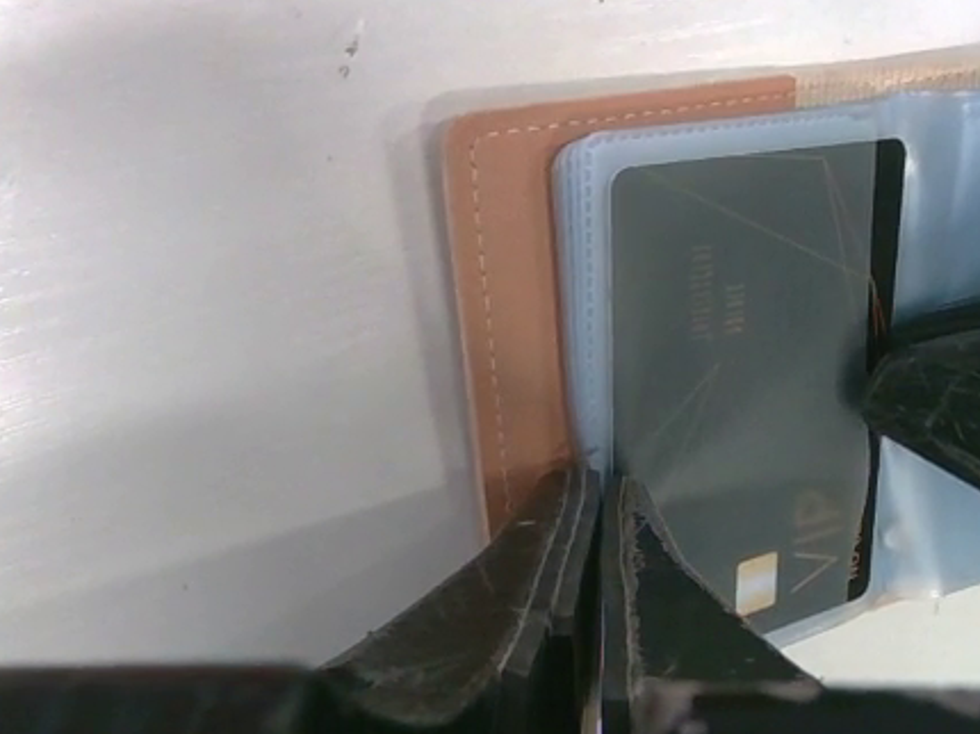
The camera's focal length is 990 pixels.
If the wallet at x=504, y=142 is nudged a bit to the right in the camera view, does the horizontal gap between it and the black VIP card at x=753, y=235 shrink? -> Yes.
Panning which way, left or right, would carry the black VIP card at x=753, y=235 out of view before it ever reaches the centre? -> Left.
